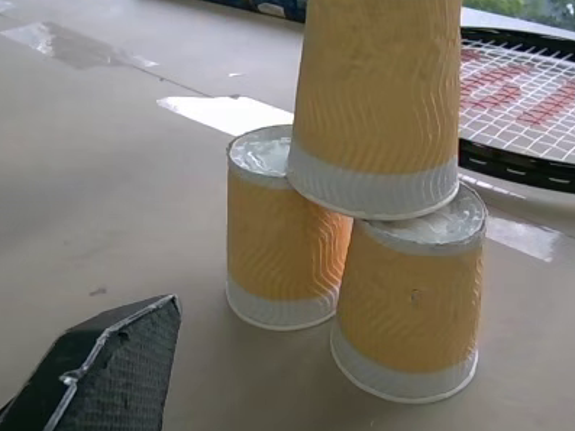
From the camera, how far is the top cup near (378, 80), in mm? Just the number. 195
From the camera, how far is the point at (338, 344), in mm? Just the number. 263
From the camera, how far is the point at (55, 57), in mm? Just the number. 565
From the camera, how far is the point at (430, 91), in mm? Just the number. 200
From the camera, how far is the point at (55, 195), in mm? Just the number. 383
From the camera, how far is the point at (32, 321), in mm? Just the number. 295
